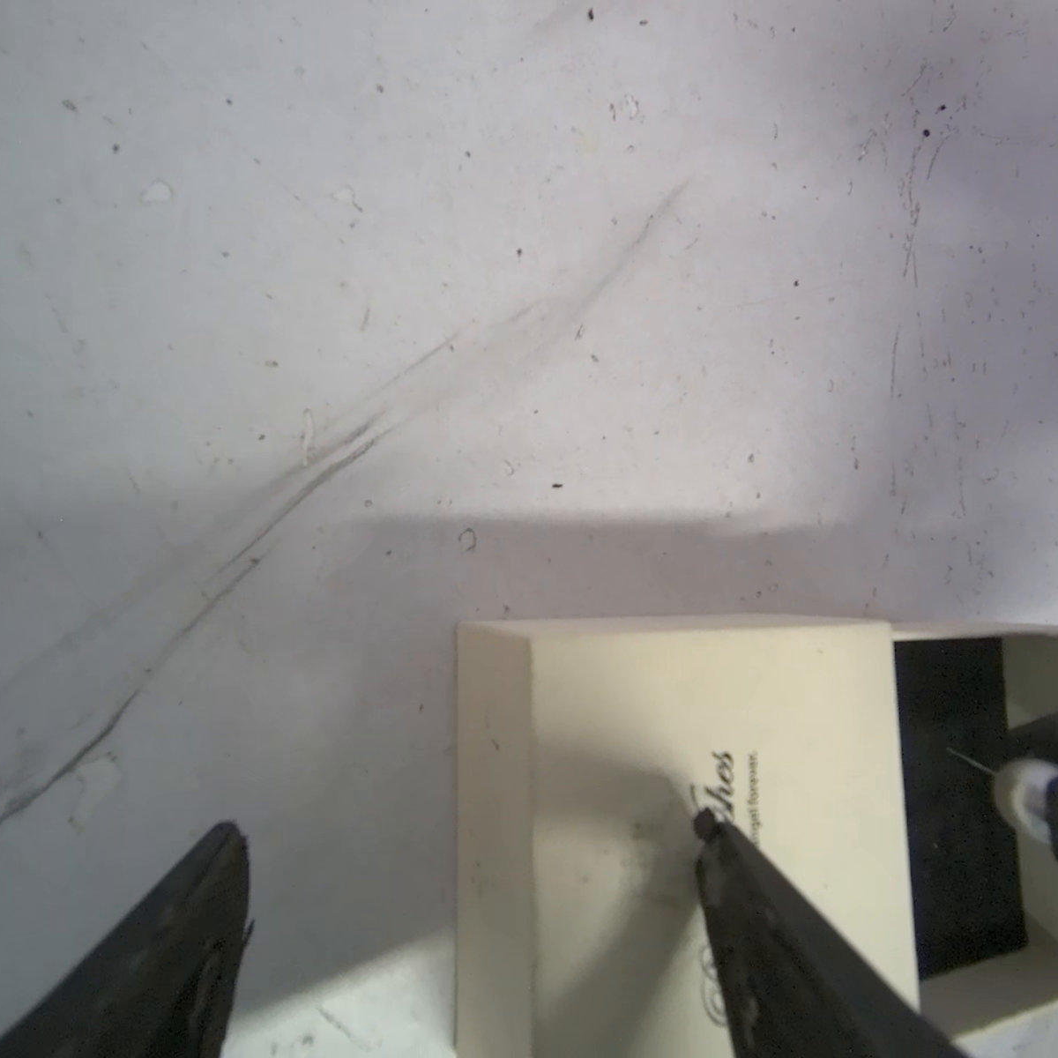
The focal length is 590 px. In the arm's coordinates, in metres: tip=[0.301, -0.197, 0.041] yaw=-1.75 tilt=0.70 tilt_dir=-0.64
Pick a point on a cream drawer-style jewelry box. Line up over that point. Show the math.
Cream drawer-style jewelry box: pixel (703, 715)
Going straight down, the gripper lands at: (470, 843)
Error right in the picture ~ 0.035 m
Error up in the picture ~ 0.021 m
Picture right, in the arm's axes = (cos(yaw), sin(yaw)) = (cos(-1.75), sin(-1.75)) = (-0.178, -0.984)
Picture up, in the arm's axes = (-sin(yaw), cos(yaw)) = (0.984, -0.178)
Move = error right * picture right + error up * picture up = 0.035 * (-0.178, -0.984) + 0.021 * (0.984, -0.178) = (0.014, -0.038) m
Target = tip + move = (0.301, -0.197) + (0.014, -0.038) = (0.315, -0.235) m
Distance to move = sqrt(0.014**2 + (-0.038)**2) = 0.040 m
Lined up to begin with (within 0.02 m)? 0.040 >= 0.02, so no
